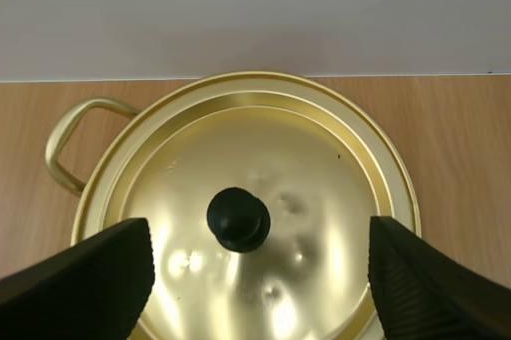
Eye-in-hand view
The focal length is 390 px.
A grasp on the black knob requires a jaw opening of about 3.0 cm.
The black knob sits 17.3 cm from the camera.
